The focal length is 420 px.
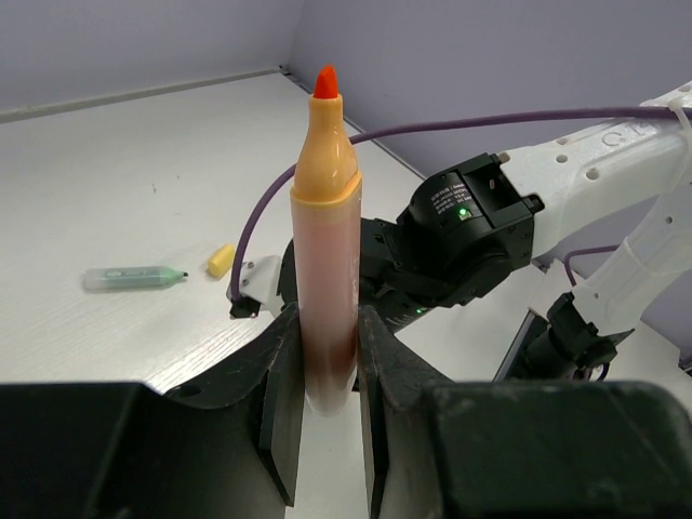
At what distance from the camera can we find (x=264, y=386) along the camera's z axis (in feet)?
0.28

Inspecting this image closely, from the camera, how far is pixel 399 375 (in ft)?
0.27

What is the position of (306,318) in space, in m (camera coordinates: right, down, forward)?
(-0.012, 0.015, 0.123)

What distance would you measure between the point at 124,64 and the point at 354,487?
71.1cm

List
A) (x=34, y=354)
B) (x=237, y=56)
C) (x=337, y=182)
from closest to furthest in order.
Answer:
(x=337, y=182) → (x=34, y=354) → (x=237, y=56)

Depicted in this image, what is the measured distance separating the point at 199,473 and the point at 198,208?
565 mm

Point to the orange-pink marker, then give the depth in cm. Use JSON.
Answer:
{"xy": [324, 270], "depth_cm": 11.1}

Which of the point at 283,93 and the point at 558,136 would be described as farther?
the point at 283,93

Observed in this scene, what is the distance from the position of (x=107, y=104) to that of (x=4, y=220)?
0.29 m

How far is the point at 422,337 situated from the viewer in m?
0.58

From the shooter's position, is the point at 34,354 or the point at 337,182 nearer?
the point at 337,182

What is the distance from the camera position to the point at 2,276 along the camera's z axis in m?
0.42

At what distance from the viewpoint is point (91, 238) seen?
484mm

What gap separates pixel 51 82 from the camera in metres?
0.61

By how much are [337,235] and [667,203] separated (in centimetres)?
39.9

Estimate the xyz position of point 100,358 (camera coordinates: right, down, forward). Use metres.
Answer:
(-0.239, 0.089, 0.402)

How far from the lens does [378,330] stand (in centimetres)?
11.3

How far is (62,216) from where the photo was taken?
1.604 ft
